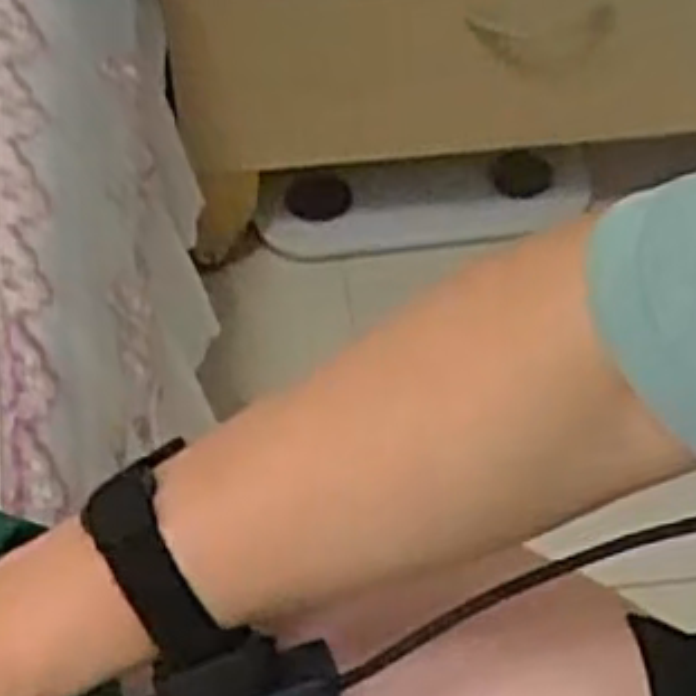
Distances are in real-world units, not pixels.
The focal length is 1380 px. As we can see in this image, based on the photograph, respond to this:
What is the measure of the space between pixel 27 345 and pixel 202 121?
48.3 centimetres

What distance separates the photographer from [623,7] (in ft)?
3.219

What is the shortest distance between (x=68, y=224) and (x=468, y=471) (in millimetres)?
292

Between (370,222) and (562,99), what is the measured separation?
192mm

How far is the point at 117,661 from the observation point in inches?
17.02

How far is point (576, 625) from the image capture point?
0.545m

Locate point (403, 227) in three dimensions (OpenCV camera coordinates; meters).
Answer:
(0.045, -0.100, 1.168)

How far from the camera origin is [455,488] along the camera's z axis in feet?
1.398

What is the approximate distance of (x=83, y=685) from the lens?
43.2 cm

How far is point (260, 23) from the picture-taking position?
0.951 metres

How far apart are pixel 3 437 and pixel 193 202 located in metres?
0.458

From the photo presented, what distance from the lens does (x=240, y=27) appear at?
3.108 ft

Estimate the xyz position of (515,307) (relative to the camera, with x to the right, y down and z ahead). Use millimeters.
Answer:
(49, -12, 417)

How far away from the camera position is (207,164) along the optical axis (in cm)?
105.9

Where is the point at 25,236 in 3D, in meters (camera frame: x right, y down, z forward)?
(-0.143, -0.050, 0.604)

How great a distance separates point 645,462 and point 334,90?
0.643 meters

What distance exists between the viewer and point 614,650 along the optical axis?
53.8 centimetres
